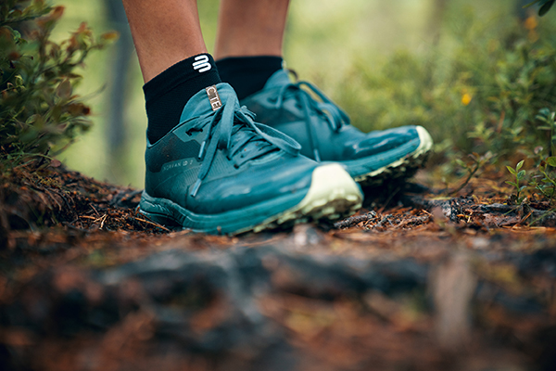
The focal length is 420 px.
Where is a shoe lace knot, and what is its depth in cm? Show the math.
Pixel: (237, 138)
Endpoints: (201, 143), (296, 142)
Span in pixels = sqrt((296 - 201)^2 + (143 - 142)^2) = 95 px
Physical span: about 10.5 cm
Distance from the camera = focal length * physical span / span in pixels = 420 * 10.5 / 95 = 46.4 cm
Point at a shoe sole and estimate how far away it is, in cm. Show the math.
Pixel: (255, 217)
Endpoints: (140, 211), (360, 195)
Span in pixels = sqrt((360 - 140)^2 + (211 - 195)^2) = 221 px
Physical span: about 21.0 cm
Distance from the camera = focal length * physical span / span in pixels = 420 * 21.0 / 221 = 39.9 cm
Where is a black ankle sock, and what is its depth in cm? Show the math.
Pixel: (176, 92)
Endpoints: (146, 134), (208, 54)
Span in pixels = sqrt((208 - 146)^2 + (134 - 54)^2) = 101 px
Physical span: about 11.9 cm
Distance from the camera = focal length * physical span / span in pixels = 420 * 11.9 / 101 = 49.5 cm
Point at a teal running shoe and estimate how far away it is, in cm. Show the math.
Pixel: (237, 172)
Endpoints: (146, 156), (361, 197)
Span in pixels = sqrt((361 - 146)^2 + (197 - 156)^2) = 219 px
Physical span: about 23.4 cm
Distance from the camera = focal length * physical span / span in pixels = 420 * 23.4 / 219 = 44.9 cm
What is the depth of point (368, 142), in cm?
58.7
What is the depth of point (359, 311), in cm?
27.9
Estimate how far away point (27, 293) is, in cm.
28.5
